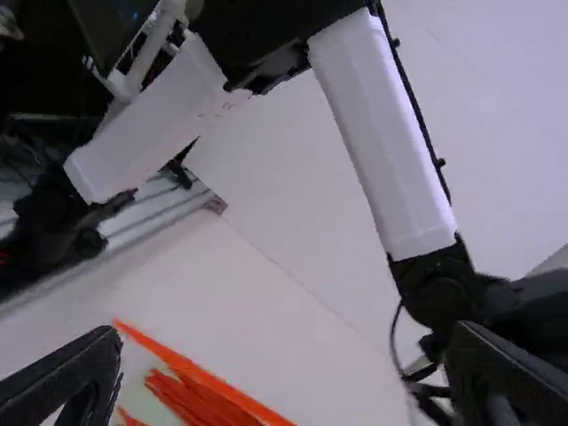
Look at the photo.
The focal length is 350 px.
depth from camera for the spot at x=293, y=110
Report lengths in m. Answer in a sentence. The estimated depth of the spot at x=293, y=110 from the camera is 0.775 m.
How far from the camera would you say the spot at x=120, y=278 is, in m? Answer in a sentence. The z-distance from the camera to the spot at x=120, y=278 is 0.533 m.
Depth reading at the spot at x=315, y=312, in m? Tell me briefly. The spot at x=315, y=312 is at a depth of 0.828 m.
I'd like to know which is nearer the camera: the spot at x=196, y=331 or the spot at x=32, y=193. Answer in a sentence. Between the spot at x=196, y=331 and the spot at x=32, y=193, the one closer to the camera is the spot at x=32, y=193.
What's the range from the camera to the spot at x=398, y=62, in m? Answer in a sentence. In camera coordinates, the spot at x=398, y=62 has a depth of 0.254 m.
